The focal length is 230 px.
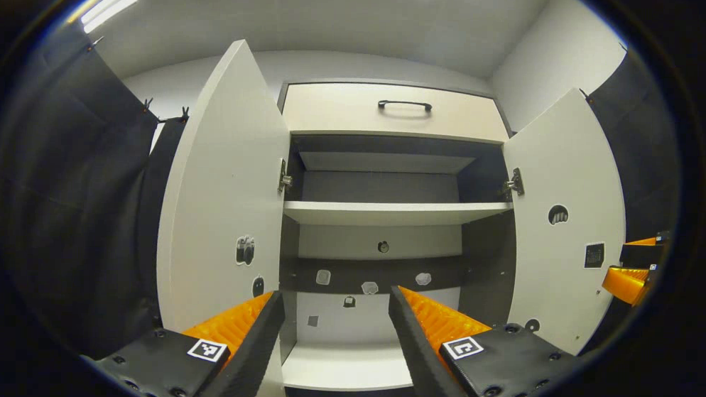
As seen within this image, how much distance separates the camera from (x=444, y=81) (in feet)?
4.934

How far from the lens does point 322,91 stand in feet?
1.366

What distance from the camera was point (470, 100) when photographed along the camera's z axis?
433 millimetres

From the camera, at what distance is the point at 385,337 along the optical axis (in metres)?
0.529

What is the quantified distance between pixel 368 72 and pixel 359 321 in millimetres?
1704

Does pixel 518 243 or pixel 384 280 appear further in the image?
pixel 384 280

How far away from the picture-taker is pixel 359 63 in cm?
144.7

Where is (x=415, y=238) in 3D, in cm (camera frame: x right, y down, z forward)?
(16.9, 12.3, 58.4)

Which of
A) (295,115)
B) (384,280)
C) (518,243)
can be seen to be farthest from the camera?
(384,280)

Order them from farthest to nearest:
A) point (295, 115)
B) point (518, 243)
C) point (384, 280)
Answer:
point (384, 280), point (295, 115), point (518, 243)

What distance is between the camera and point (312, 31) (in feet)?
4.095

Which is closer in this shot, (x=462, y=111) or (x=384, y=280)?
(x=462, y=111)

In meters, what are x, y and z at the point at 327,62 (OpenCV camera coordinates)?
(-0.169, -1.164, 1.430)

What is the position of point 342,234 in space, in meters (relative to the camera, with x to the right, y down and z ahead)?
(-0.025, 0.103, 0.574)

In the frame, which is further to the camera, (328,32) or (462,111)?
(328,32)

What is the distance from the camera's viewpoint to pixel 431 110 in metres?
0.416

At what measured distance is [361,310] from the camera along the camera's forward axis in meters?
0.544

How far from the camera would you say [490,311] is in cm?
35.2

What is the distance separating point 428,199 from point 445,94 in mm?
322

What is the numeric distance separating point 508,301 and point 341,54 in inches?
75.44

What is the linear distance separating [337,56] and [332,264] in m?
1.690

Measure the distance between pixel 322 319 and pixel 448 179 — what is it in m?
0.572

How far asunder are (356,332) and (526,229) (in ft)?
1.668
